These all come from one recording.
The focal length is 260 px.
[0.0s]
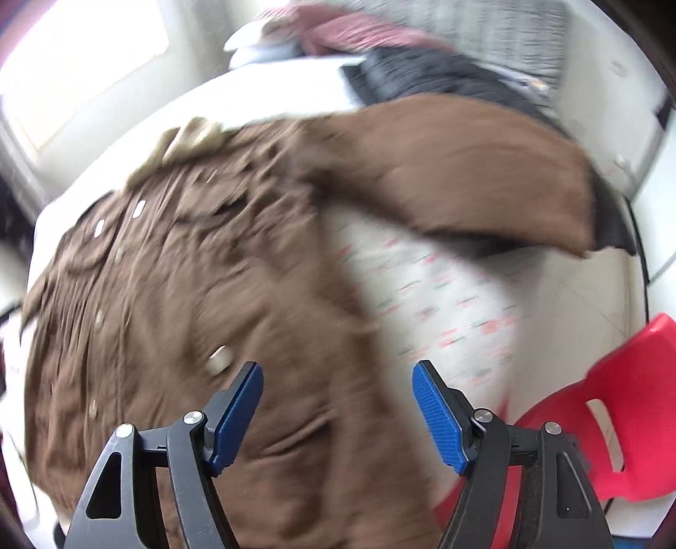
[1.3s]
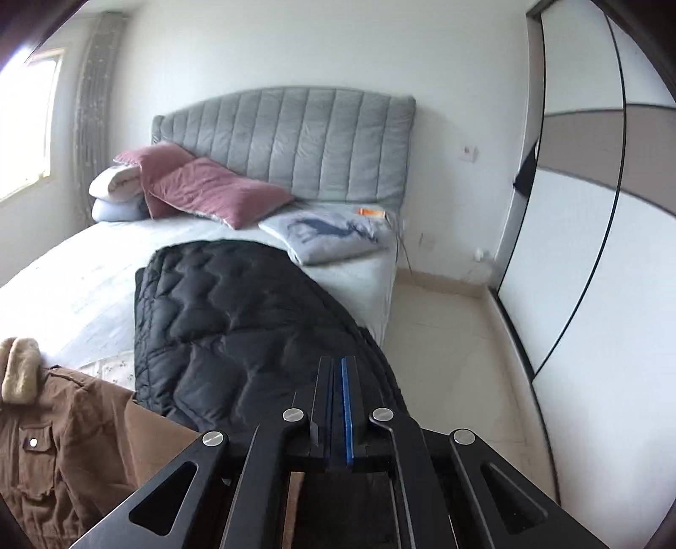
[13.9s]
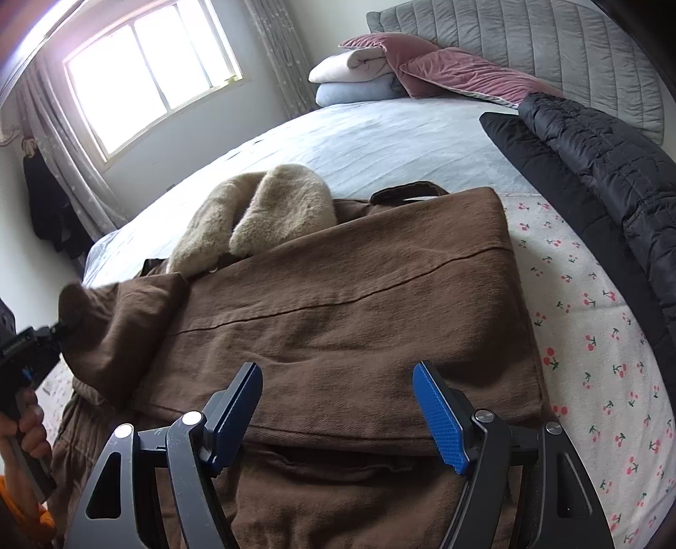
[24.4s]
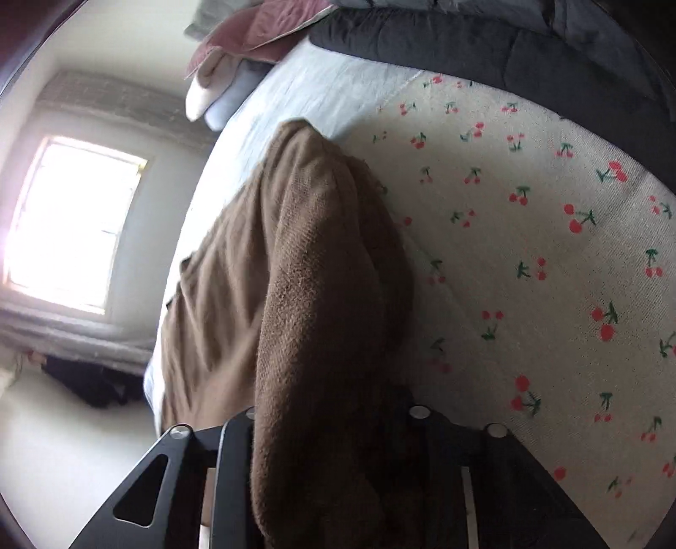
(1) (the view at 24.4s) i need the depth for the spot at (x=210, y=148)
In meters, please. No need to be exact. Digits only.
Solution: 1.88
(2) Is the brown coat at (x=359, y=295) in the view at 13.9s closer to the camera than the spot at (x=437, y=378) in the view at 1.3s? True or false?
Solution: True
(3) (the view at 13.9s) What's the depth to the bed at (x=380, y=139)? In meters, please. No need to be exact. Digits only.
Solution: 0.53
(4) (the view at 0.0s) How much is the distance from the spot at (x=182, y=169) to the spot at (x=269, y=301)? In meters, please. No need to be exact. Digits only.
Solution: 0.37
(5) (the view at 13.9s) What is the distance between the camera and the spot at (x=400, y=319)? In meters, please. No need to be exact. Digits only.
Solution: 0.17
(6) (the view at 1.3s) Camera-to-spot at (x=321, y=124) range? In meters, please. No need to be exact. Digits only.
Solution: 1.13
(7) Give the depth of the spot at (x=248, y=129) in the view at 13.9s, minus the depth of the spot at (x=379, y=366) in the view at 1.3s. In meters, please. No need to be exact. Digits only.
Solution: 1.58
